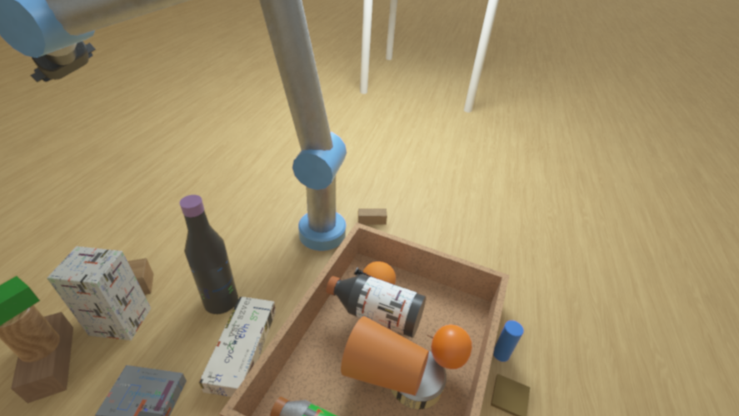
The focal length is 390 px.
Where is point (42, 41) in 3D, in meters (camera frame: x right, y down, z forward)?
(-0.416, -0.212, 0.497)

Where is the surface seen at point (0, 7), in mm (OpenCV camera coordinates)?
(-455, -247, 481)

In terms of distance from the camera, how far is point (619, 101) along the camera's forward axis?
1.499 metres

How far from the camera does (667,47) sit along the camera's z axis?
81.93 inches

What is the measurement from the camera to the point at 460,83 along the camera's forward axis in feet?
5.059

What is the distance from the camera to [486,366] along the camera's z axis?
21.94 inches

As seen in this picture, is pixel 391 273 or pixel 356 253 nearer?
pixel 391 273

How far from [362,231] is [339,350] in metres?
0.228

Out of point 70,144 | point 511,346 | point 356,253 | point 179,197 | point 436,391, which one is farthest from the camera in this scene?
point 70,144

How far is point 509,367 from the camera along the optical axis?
0.639m

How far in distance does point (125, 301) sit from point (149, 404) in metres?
0.164

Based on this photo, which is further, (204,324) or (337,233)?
(337,233)

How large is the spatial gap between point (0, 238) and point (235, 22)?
61.49 inches

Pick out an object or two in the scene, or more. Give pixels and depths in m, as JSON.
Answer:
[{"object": "box", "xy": [101, 292], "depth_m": 0.555}, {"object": "cup", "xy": [383, 358], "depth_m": 0.525}, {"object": "cylinder", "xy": [507, 340], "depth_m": 0.608}, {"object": "bottle", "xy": [380, 303], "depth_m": 0.598}]

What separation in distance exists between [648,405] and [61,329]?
914 millimetres

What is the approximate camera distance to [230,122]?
1204mm

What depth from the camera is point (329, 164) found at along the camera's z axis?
26.63 inches

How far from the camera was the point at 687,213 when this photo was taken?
38.64 inches
